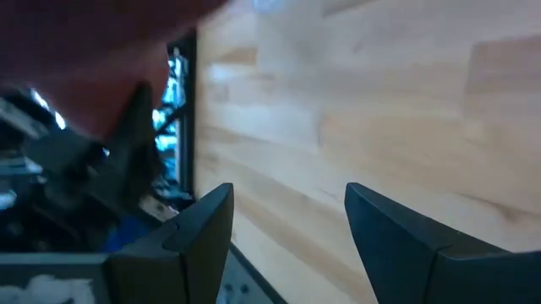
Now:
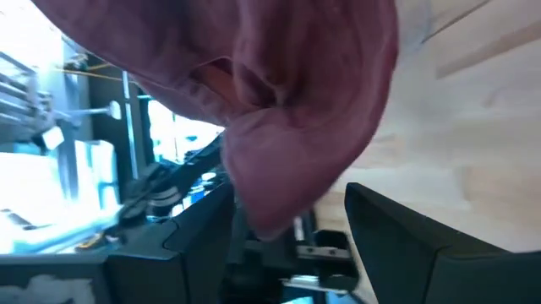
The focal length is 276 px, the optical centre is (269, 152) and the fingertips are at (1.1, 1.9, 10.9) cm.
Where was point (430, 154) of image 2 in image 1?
[298, 96]
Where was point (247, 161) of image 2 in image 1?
out of view
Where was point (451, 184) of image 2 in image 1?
[309, 129]
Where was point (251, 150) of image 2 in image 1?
out of view
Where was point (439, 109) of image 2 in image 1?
[317, 49]
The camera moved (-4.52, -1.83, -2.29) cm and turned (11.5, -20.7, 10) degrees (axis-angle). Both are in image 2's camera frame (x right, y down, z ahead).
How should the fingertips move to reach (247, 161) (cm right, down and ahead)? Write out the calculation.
Same point in image 1: out of view, so can't triangulate
Depth by eye ≈ 9.8 cm
Right of the camera = (x - centre x) · depth / focal length = (247 - 269) · 9.8 / 276 = -0.8 cm
Down from the camera = (y - centre y) · depth / focal length = (161 - 152) · 9.8 / 276 = 0.3 cm
From the fingertips = (right, down, depth) - fingertips = (-0.8, 0.3, 9.8) - (1.1, 1.9, 10.9) = (-1.9, -1.6, -1.1) cm
Between the fingers? no
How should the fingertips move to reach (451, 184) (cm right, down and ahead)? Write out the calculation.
Same point in image 1: (309, 129)
Lens distortion: small, but the shift is too small to rely on once the turn is undone
Depth by eye ≈ 27.5 cm
Right of the camera ≈ 18.4 cm
Down from the camera ≈ 3.2 cm
From the fingertips = (right, down, depth) - fingertips = (18.4, 3.2, 27.5) - (1.1, 1.9, 10.9) = (17.3, 1.3, 16.6) cm
Between the fingers? no
